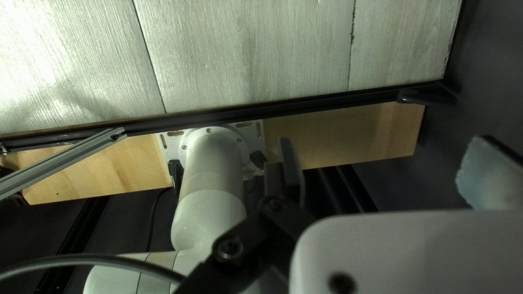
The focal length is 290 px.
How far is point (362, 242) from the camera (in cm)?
7.6
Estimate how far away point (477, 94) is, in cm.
44.1
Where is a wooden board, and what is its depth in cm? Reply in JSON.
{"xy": [349, 136], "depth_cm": 54.0}
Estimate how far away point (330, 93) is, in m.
0.49
